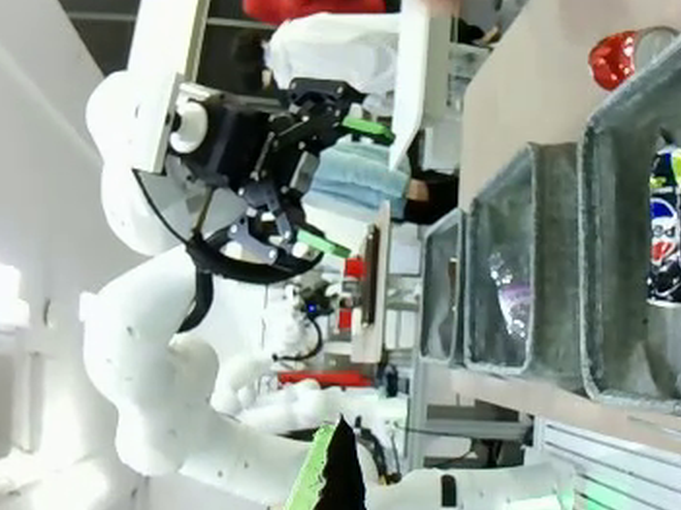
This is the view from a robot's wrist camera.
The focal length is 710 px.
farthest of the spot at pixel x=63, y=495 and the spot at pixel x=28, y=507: The spot at pixel x=63, y=495
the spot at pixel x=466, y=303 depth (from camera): 0.898 metres
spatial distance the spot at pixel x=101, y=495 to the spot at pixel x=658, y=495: 4.599 metres
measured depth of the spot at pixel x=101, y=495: 4.611 metres
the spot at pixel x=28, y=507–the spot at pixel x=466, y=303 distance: 3.268 metres
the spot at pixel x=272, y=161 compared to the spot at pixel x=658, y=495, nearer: The spot at pixel x=272, y=161
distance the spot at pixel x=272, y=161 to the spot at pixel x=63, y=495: 3.980 metres
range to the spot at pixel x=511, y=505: 1.040 metres
